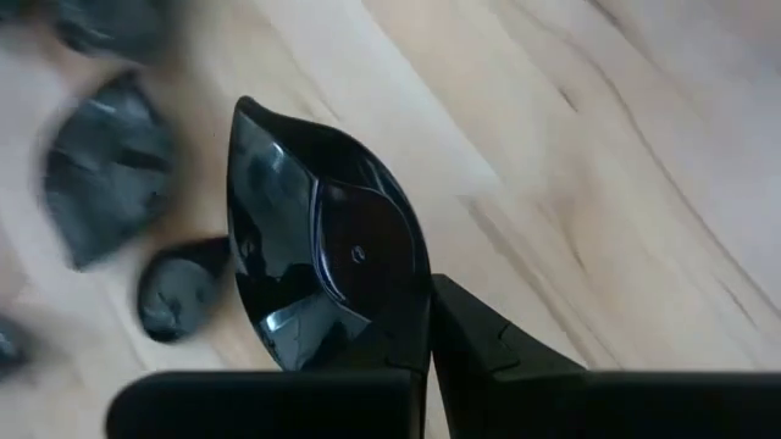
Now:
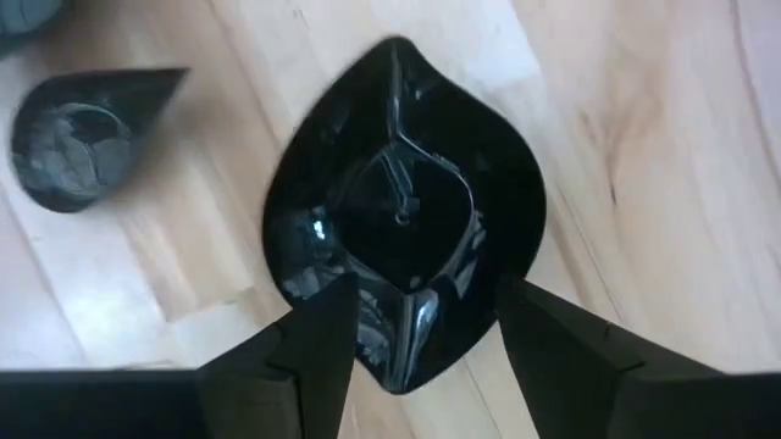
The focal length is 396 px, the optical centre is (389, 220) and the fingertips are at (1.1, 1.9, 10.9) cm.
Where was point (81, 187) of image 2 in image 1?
[183, 322]
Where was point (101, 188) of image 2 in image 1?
[198, 320]
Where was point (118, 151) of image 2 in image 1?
[206, 292]
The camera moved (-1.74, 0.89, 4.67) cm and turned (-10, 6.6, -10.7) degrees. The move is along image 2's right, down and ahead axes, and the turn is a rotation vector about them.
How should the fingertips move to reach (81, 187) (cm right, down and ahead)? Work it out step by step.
Match in image 1: (183, 322)
Lens distortion: small
With the camera's turn undone = (183, 322) rotated by (10, -6.6, 10.7) degrees = (117, 210)
Disparity in x = 117 - 81 = 36 px
Pixels from centre = 117 - 389 = -272 px
Depth = (focal length * move right - pixels from centre * move ahead) / disparity = (396 * (-1.74) - (-272) * 4.67) / 36 = (-689.04 - (-1270.24)) / 36 = 581.2 / 36 = 16.1 cm
Right of the camera: about -12.7 cm
Down from the camera: about -1.4 cm
Offset = (right, down, depth) - fingertips = (-12.7, -1.4, 16.1) - (1.1, 1.9, 10.9) = (-13.8, -3.3, 5.2) cm
Is that point where the fingertips would close? no
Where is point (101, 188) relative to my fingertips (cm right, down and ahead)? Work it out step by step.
Match in image 1: (198, 320)
Lens distortion: small
With the camera's turn undone = (198, 320) rotated by (10, -6.6, 10.7) degrees = (133, 211)
Disparity in x = 133 - 101 = 32 px
Pixels from centre = 133 - 389 = -256 px
Depth = (focal length * move right - pixels from centre * move ahead) / disparity = (396 * (-1.74) - (-256) * 4.67) / 32 = (-689.04 - (-1195.52)) / 32 = 506.48 / 32 = 15.8 cm
Right of the camera: about -11.7 cm
Down from the camera: about -1.3 cm
Offset = (right, down, depth) - fingertips = (-11.7, -1.3, 15.8) - (1.1, 1.9, 10.9) = (-12.8, -3.2, 4.9) cm
Is that point where the fingertips would close? no
